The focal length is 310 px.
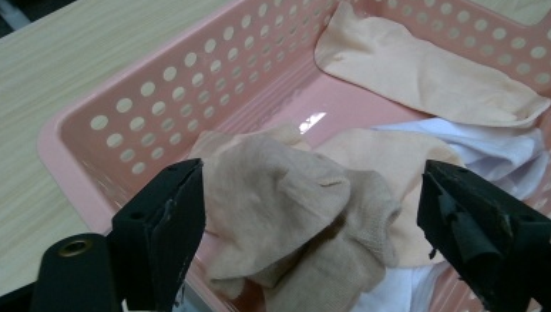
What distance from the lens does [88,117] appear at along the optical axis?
0.153 meters

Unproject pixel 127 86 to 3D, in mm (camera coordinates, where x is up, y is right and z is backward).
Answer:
(35, -75, -160)

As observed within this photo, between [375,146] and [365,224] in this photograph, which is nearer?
[365,224]

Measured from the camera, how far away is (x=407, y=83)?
0.826 feet

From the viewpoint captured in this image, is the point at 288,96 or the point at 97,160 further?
the point at 288,96

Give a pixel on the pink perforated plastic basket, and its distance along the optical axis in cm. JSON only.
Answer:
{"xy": [118, 126], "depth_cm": 16.9}

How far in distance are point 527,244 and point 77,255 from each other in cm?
9.2

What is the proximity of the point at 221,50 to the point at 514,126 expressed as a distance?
0.671 ft

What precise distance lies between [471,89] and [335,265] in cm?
20.4

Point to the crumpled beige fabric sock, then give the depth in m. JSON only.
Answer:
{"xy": [296, 211], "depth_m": 0.132}

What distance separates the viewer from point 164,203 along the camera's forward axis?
0.075 m

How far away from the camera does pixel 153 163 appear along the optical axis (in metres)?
0.205

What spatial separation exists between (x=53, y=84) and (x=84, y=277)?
270 millimetres

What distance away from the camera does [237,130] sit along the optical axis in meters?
0.234

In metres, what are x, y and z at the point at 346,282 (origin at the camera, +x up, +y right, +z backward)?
(-0.051, 0.029, -0.123)

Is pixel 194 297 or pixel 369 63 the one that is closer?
pixel 194 297

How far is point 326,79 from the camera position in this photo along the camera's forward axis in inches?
10.27

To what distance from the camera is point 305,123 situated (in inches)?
9.41

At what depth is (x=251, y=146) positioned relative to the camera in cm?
15.6
